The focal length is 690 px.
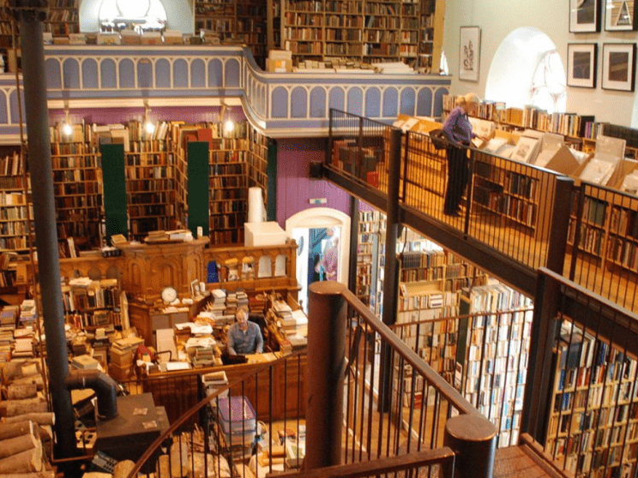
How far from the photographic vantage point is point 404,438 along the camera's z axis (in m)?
7.85

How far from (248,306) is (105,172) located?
318 cm

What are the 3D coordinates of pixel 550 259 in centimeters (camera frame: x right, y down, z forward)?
(192, 17, 573)

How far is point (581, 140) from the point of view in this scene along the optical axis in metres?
9.67

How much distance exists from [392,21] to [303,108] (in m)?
4.25

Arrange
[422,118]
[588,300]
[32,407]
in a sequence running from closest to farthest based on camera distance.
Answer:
[588,300] → [32,407] → [422,118]

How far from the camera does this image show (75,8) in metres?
13.9

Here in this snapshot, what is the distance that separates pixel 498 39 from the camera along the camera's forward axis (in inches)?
455

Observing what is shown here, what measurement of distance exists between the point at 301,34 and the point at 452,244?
25.4 ft

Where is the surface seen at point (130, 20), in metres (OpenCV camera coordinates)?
(-4.04, -4.69, 14.78)

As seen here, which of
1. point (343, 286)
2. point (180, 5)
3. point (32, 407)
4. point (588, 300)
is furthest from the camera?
point (180, 5)

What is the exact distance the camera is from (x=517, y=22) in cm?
1108

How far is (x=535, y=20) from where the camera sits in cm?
1065

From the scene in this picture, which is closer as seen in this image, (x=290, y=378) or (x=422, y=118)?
(x=290, y=378)

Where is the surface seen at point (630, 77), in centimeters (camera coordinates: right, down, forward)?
(399, -207, 884)

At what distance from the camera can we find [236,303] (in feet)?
33.3

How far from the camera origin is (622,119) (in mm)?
9032

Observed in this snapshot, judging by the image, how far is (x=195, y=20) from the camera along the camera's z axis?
1462cm

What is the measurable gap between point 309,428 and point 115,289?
7.63 meters

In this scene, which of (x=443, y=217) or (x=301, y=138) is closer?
(x=443, y=217)

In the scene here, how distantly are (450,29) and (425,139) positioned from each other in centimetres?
515

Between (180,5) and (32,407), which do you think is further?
(180,5)

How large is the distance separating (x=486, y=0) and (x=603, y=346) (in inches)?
273
